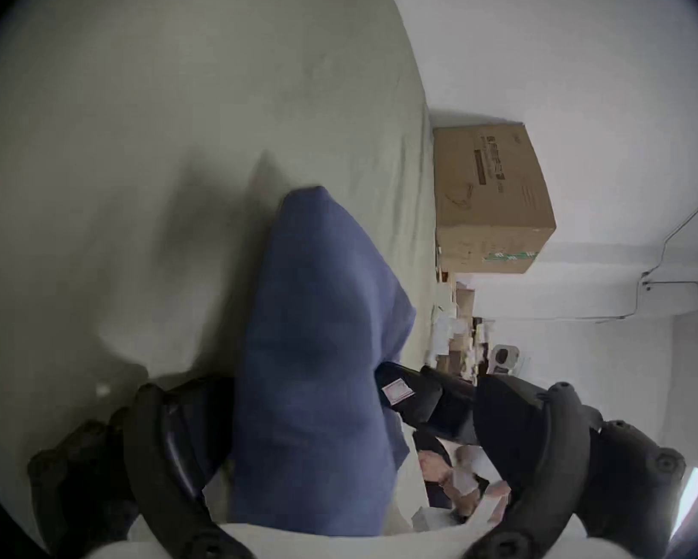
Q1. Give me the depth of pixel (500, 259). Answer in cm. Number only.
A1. 99.0

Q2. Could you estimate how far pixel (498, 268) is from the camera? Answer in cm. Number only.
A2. 109.1

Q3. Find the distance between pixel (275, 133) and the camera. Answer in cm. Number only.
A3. 9.1

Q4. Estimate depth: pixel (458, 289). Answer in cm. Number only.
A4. 182.3

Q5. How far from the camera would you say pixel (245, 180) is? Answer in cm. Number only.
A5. 8.2

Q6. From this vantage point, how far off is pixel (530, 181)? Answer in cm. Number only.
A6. 74.9

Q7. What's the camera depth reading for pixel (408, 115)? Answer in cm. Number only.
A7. 37.3

